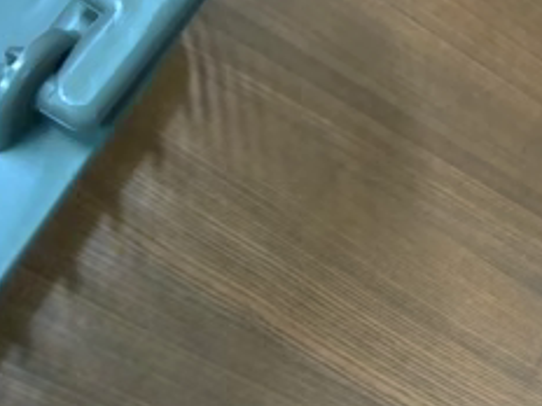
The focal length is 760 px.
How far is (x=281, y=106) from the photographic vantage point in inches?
16.83

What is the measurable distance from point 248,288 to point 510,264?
0.152 meters

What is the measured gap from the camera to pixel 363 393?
0.406 metres

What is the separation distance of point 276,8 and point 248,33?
23 millimetres

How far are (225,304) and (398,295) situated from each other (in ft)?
0.306

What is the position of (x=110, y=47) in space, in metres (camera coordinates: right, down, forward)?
(-0.039, -0.040, 0.211)

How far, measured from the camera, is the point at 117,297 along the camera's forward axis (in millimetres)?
398

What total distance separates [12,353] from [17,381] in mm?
13

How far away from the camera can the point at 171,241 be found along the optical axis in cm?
40.7

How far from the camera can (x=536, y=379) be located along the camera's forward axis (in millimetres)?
421

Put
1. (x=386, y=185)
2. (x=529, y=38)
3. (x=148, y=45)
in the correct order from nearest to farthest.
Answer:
(x=148, y=45) < (x=386, y=185) < (x=529, y=38)

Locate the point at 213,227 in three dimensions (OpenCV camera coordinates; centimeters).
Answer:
(-2.7, 1.3, 41.0)

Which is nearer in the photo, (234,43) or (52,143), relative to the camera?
(52,143)

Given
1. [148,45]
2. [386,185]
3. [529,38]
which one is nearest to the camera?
[148,45]

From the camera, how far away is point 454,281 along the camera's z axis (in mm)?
424

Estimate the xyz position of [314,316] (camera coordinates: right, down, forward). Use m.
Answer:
(0.024, 0.060, 0.409)

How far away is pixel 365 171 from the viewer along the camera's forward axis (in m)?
0.428

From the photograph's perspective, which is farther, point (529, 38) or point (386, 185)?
point (529, 38)

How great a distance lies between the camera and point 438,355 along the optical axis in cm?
41.5

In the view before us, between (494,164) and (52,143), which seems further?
(494,164)

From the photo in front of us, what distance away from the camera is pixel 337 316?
41.1 cm

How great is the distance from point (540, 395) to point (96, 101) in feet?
1.051

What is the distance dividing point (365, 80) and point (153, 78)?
114 millimetres
